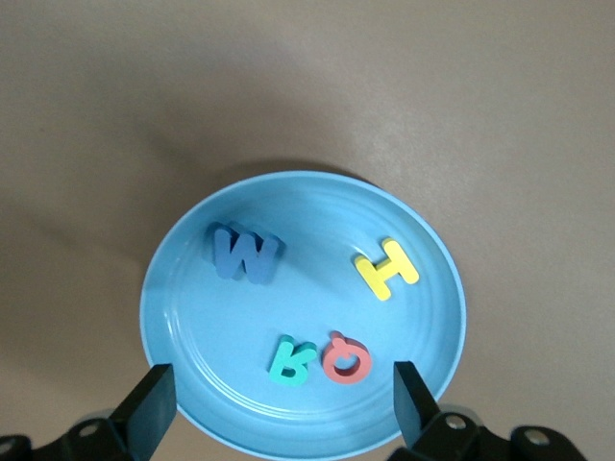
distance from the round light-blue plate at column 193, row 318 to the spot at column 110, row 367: 0.078 m.
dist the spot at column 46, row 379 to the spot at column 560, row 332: 0.360 m.
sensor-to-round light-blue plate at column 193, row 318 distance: 0.241 m.
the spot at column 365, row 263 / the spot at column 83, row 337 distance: 0.198 m.
